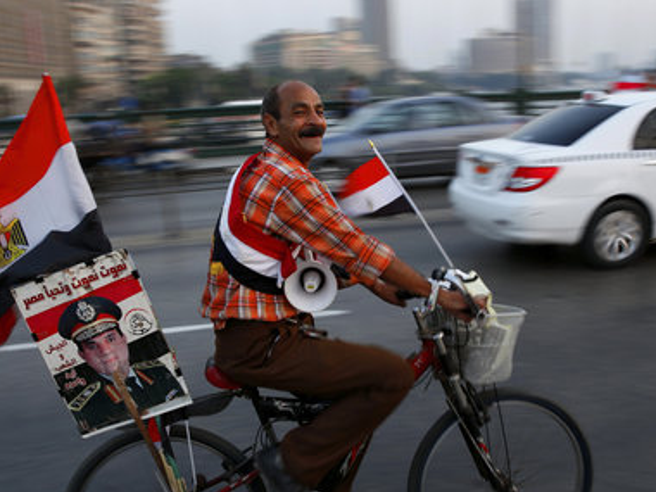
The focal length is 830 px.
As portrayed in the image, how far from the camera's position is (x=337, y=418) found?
9.06 feet

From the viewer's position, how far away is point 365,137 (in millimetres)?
13172

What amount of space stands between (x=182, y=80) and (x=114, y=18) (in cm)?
189

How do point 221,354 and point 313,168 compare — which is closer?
point 221,354

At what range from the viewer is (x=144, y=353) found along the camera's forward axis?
273 centimetres

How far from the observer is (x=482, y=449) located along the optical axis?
3.01 meters

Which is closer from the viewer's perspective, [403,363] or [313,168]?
[403,363]

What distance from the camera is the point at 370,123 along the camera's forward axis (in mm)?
13393

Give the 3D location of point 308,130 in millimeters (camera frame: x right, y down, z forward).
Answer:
(-63, -372, 2683)

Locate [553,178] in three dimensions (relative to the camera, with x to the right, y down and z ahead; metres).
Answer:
(1.98, -0.59, 7.32)

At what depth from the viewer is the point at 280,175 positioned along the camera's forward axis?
8.50 ft

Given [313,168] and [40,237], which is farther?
[313,168]

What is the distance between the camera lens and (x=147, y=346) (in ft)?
8.96

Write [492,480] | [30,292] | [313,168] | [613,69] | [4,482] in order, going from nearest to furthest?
[30,292], [492,480], [4,482], [313,168], [613,69]

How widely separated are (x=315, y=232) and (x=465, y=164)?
594 cm

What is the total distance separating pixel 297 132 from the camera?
2671 millimetres

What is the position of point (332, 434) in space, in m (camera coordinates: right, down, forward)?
(0.01, 0.63, 2.76)

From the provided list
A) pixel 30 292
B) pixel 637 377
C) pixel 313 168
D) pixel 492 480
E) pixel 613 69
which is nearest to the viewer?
pixel 30 292

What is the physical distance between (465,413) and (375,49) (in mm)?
14630

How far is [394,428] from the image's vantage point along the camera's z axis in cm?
430

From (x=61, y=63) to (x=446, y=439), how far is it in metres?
16.6

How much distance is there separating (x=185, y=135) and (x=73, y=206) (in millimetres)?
14632

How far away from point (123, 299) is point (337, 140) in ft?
35.0
